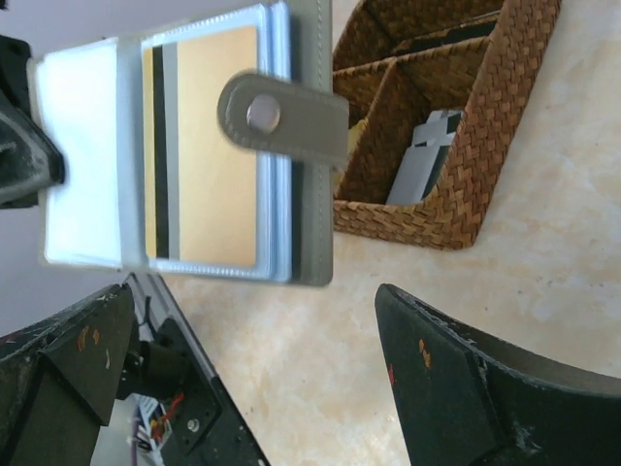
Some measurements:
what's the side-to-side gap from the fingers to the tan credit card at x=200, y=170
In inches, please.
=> 0.7 inches to the left
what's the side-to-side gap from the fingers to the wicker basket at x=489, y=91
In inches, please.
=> 7.1 inches to the right
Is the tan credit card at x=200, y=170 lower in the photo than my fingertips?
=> No
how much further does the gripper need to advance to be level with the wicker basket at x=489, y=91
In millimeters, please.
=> Approx. 210 millimeters
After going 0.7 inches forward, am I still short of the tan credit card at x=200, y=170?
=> Yes
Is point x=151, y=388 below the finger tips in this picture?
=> Yes
